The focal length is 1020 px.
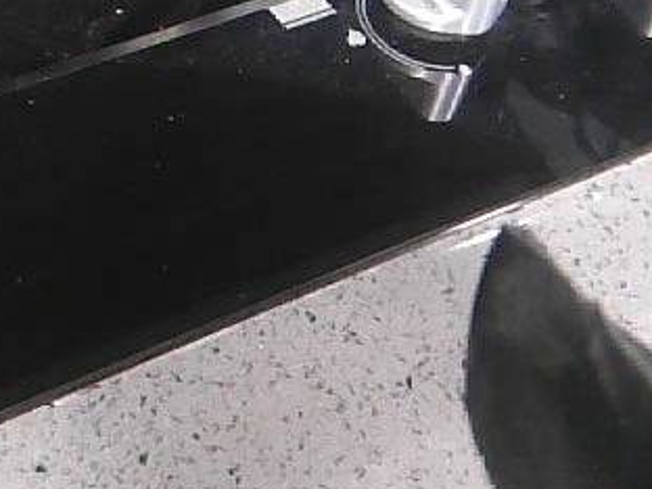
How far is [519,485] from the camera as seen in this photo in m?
0.105

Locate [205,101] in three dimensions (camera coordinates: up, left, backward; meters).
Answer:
(0.043, 0.036, -0.307)

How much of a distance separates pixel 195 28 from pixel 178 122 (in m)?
0.038

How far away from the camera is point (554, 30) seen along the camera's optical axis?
33.5 centimetres

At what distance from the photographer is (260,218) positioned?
288mm

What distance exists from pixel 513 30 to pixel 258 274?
0.402 feet

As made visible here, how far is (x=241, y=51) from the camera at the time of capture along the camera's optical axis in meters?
0.318

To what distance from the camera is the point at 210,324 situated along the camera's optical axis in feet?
0.889

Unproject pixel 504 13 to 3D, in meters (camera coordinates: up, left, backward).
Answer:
(0.075, -0.058, -0.337)

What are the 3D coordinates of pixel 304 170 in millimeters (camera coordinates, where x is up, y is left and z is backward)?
(21, 6, -298)

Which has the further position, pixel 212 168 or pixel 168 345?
pixel 212 168

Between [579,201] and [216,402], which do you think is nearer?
[216,402]

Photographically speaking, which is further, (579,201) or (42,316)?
(579,201)

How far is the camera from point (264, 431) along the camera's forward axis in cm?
26.2

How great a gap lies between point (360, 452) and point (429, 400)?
0.023 metres

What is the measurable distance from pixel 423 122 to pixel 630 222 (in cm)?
6.3

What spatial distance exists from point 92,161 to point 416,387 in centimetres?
10.9

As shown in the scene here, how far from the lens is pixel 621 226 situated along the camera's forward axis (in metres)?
0.302

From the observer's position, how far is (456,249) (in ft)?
0.961

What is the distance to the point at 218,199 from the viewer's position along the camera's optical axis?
0.950 ft

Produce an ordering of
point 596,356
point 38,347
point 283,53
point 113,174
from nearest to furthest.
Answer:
point 596,356 → point 38,347 → point 113,174 → point 283,53

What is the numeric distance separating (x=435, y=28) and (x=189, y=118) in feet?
0.262

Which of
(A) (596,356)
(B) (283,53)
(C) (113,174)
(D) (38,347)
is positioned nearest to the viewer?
(A) (596,356)
